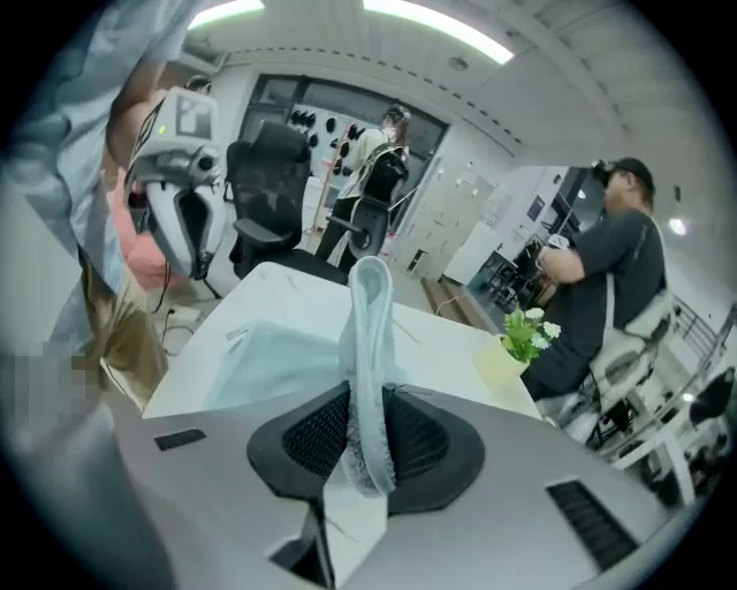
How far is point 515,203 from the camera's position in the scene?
90.63 inches

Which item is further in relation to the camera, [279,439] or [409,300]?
[409,300]

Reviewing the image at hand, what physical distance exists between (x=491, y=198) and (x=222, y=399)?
3.174 meters

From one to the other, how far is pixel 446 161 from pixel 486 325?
2.221 metres

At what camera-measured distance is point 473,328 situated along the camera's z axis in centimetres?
48.3

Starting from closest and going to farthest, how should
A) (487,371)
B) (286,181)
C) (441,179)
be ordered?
(487,371), (286,181), (441,179)

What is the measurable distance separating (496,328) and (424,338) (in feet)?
7.039

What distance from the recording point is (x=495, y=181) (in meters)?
2.175

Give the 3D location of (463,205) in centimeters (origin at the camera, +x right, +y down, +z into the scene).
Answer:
(133.4, -131.9, 212.6)

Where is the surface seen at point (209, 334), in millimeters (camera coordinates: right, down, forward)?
(-209, 47, 176)

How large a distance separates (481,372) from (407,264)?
2488 mm

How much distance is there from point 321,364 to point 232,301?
17.7 centimetres

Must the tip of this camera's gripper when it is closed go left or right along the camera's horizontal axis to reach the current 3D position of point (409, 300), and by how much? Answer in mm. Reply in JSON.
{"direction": "right", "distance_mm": 505}

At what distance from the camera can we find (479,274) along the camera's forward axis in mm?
2644

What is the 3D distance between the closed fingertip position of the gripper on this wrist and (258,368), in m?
0.132

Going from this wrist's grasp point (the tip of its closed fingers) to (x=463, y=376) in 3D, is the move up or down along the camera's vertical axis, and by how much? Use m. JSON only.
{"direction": "down", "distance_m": 0.102}

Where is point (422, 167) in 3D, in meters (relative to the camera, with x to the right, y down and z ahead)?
(0.884, -2.204, 2.461)

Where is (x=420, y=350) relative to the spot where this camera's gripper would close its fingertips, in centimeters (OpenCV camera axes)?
(10.6, 4.8, 21.4)

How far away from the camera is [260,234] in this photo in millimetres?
485

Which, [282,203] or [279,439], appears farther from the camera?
[282,203]

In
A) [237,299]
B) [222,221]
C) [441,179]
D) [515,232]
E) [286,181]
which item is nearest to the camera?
[222,221]

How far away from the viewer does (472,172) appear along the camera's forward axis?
1.860m

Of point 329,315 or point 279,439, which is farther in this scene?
point 329,315

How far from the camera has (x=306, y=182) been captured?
0.917 meters

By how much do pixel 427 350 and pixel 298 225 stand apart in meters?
1.051

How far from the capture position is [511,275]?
2852 millimetres

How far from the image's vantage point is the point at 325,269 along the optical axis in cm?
102.9
